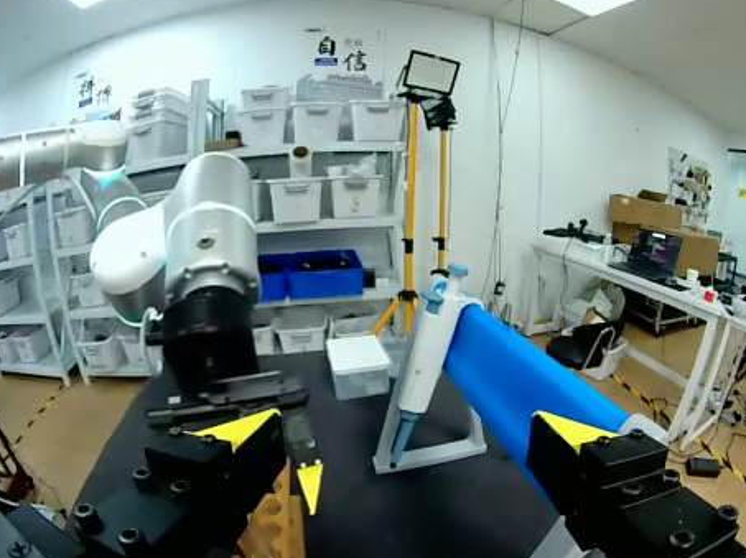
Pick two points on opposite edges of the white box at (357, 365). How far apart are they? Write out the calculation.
Actual size ≈ 10.3 cm
Opposite edges: (331, 370), (388, 361)
Size in pixels = √((388 − 331)² + (370 − 361)²) = 58 px
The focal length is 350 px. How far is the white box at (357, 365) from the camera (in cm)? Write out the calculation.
Depth = focal length × actual size / size in pixels = 350 × 10.3 / 58 = 62.2 cm
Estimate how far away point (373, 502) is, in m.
0.38
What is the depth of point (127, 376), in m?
1.80
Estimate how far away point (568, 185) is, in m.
2.71
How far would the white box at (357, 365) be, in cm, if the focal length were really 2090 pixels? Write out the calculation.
Depth = focal length × actual size / size in pixels = 2090 × 10.3 / 58 = 371.2 cm
